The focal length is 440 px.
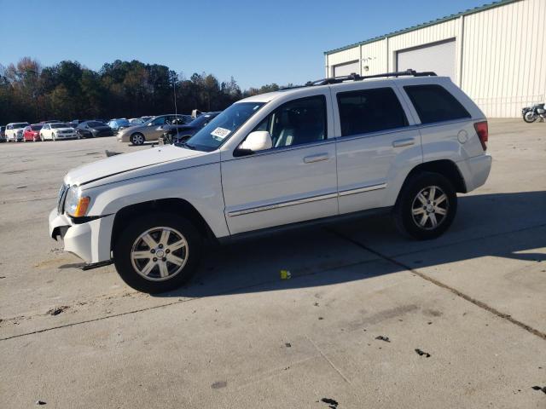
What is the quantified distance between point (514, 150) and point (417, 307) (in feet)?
34.3

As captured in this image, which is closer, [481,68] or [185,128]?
[185,128]

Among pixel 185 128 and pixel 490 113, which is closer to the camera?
pixel 185 128

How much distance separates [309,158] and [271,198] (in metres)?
0.56

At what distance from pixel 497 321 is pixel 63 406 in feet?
9.97

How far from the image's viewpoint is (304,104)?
4.60 m

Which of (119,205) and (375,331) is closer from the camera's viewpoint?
(375,331)

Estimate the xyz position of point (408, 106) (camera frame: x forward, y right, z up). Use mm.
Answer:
(4949, 1521, 1099)

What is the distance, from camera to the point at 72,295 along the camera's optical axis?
4312 mm

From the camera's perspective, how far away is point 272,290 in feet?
13.5

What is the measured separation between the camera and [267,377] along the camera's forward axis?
9.25 ft

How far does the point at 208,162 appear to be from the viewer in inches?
163

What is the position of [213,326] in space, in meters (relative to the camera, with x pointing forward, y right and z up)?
(3.52, -0.47, -0.98)

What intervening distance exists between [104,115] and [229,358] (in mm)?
78082

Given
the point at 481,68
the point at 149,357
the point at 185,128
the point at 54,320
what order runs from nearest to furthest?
the point at 149,357, the point at 54,320, the point at 185,128, the point at 481,68

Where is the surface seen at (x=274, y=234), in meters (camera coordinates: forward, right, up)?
(4.46, 0.01, -0.31)

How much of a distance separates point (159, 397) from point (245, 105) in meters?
3.24

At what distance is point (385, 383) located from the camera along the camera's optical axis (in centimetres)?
268

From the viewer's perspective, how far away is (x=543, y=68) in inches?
904

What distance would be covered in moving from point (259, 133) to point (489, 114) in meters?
26.9

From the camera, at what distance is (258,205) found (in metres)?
4.31

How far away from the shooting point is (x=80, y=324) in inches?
146

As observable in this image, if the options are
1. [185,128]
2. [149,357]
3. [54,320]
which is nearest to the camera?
[149,357]
